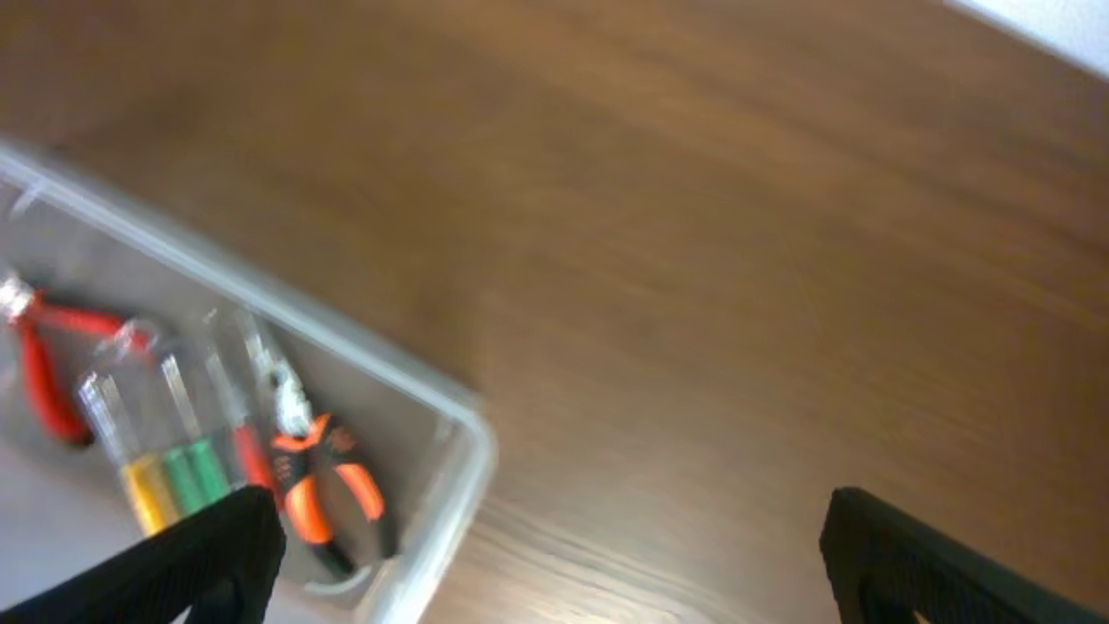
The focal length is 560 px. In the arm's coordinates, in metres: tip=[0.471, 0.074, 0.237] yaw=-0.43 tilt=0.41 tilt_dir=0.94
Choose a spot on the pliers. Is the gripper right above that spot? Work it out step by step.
Pliers: at (309, 432)
Where the gripper would land: (515, 355)
Error right in the image ≈ -0.120 m
Error up in the image ≈ -0.045 m
Image right, in the arm's axes = (cos(yaw), sin(yaw)) = (cos(-0.43), sin(-0.43)) = (0.909, -0.417)
Image up, in the arm's axes = (-sin(yaw), cos(yaw)) = (0.417, 0.909)
Move = error right × image right + error up × image up = -0.120 × (0.909, -0.417) + (-0.045) × (0.417, 0.909) = (-0.128, 0.009) m
Goal = tip + move = (0.471, 0.074) + (-0.128, 0.009) = (0.343, 0.083) m
Length of the move = √((-0.128)² + 0.009²) = 0.128 m
Lined up (within 0.02 m)? 0.128 ≥ 0.02, so no
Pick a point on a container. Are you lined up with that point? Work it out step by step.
Container: at (94, 248)
Where the gripper would land: (515, 355)
Error right in the image ≈ -0.243 m
Error up in the image ≈ 0.060 m
Image right, in the arm's axes = (cos(yaw), sin(yaw)) = (cos(-0.43), sin(-0.43)) = (0.909, -0.417)
Image up, in the arm's axes = (-sin(yaw), cos(yaw)) = (0.417, 0.909)
Move = error right × image right + error up × image up = -0.243 × (0.909, -0.417) + 0.060 × (0.417, 0.909) = (-0.196, 0.156) m
Goal = tip + move = (0.471, 0.074) + (-0.196, 0.156) = (0.275, 0.230) m
Length of the move = √((-0.196)² + 0.156²) = 0.251 m
Lined up (within 0.02 m)? 0.251 ≥ 0.02, so no
